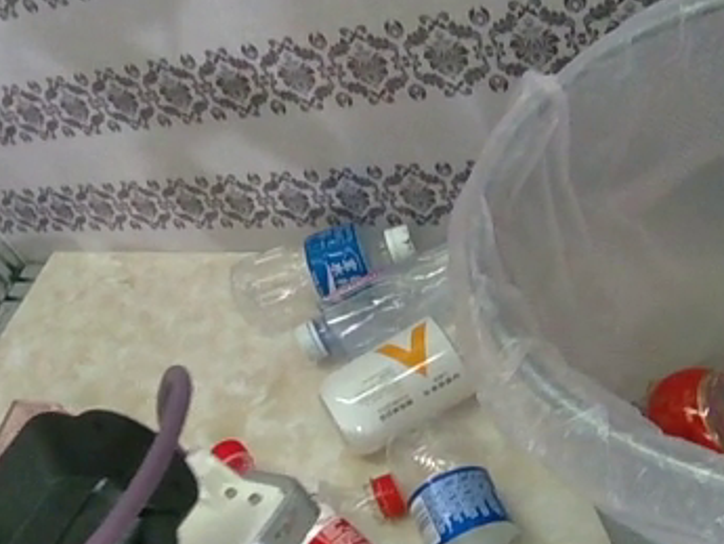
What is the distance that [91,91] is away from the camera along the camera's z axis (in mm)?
721

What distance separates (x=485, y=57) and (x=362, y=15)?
0.09 m

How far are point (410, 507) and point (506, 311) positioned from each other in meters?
0.27

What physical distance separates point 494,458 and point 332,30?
32.8 cm

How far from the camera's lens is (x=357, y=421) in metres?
0.60

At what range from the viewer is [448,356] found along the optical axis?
1.981ft

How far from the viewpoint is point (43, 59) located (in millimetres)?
705

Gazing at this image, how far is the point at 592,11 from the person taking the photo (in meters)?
0.54

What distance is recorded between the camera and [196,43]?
644 mm

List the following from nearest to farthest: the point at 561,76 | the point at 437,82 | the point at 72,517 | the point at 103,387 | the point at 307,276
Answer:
the point at 72,517 → the point at 561,76 → the point at 437,82 → the point at 307,276 → the point at 103,387

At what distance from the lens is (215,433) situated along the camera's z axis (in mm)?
704

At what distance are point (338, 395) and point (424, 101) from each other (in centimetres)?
22.7

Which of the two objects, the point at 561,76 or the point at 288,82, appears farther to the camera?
the point at 288,82

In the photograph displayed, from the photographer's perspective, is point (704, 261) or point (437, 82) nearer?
point (704, 261)

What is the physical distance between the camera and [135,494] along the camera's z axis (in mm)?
278

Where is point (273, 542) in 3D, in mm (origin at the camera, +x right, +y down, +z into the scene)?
(-41, 127, 381)

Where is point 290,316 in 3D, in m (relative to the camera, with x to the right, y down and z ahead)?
(-0.065, 0.040, 0.739)

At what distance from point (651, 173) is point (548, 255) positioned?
0.288ft

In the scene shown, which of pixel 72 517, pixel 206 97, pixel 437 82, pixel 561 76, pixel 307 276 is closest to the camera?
pixel 72 517

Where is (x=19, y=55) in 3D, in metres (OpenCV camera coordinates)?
(-0.307, -0.195, 0.710)

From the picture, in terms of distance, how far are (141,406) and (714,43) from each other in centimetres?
55.1

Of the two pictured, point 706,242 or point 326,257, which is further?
point 326,257

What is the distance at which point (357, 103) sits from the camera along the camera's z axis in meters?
0.65
